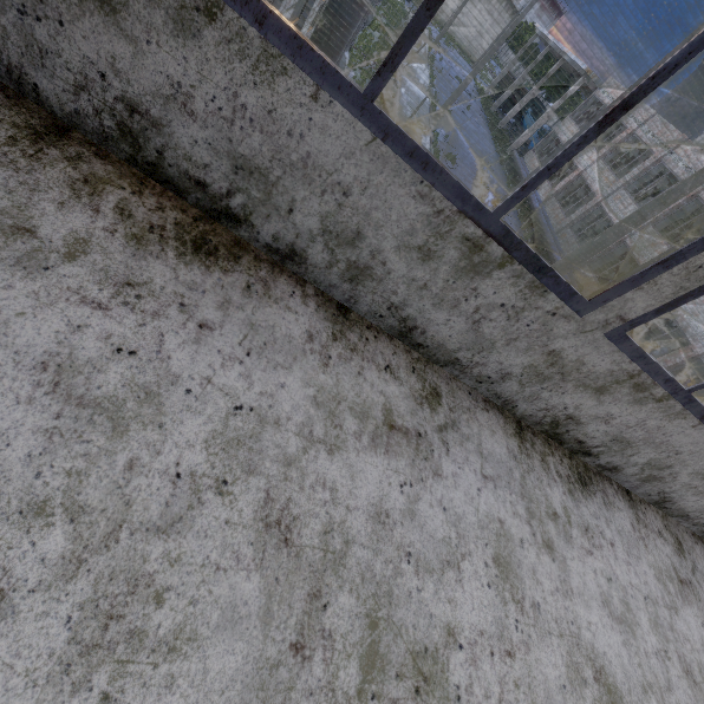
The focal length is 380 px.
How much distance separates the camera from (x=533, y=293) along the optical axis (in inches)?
76.5

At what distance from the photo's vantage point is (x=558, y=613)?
1.98 m

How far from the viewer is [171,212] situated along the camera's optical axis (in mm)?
1710

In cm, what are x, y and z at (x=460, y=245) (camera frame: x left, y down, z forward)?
(-50, -50, 179)

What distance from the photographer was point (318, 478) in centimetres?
150

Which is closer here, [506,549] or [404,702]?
[404,702]

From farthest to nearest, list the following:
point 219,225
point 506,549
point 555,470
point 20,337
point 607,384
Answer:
point 555,470
point 607,384
point 506,549
point 219,225
point 20,337

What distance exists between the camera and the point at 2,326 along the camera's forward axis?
1.10 m

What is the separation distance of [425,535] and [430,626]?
1.08ft

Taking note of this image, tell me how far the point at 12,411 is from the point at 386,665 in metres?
1.43

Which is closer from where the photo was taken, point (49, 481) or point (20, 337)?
point (49, 481)

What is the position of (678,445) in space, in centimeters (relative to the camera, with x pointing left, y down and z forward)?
(-232, 67, 275)

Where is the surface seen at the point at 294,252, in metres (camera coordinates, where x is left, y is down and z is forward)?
(0.30, -0.51, 1.93)

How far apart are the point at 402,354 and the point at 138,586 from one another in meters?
1.65

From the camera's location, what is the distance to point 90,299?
129 cm

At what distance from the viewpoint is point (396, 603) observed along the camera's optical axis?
1.45 metres

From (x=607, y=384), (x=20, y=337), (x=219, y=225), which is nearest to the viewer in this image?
(x=20, y=337)

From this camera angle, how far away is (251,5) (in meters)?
1.23

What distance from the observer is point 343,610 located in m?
1.31

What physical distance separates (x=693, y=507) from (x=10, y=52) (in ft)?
17.6

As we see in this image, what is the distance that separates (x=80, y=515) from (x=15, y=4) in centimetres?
175

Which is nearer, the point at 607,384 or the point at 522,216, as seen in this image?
the point at 607,384

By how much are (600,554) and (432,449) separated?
5.06 feet
